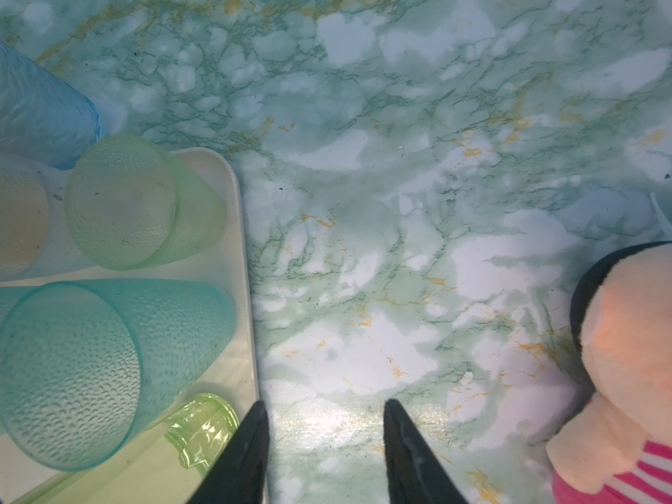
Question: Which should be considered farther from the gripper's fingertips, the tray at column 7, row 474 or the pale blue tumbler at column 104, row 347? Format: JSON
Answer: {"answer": "tray"}

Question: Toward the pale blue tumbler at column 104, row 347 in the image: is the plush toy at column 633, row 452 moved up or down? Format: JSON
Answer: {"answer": "up"}

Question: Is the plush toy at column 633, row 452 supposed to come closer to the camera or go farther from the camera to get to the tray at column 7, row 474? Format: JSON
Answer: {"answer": "farther"}

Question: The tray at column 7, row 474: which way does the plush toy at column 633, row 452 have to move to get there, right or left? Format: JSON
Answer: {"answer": "left"}

